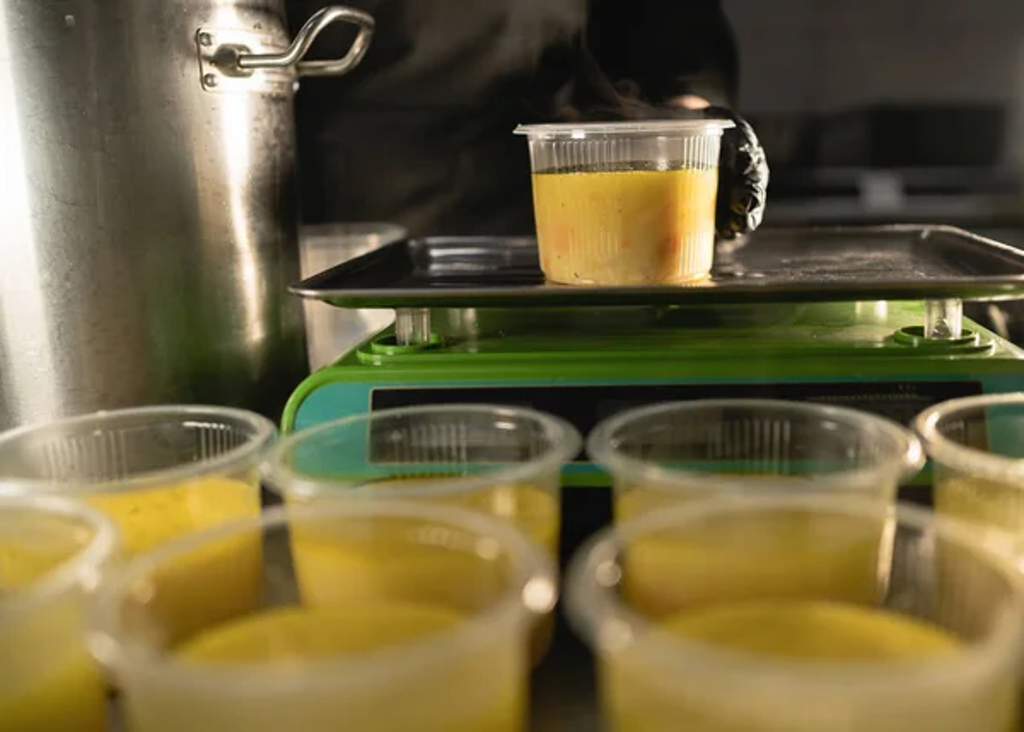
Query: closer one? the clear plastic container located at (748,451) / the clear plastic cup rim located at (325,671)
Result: clear plastic cup rim
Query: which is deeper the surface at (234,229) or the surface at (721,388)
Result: surface at (234,229)
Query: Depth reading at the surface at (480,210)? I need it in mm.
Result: 810
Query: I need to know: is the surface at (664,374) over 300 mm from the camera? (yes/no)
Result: yes
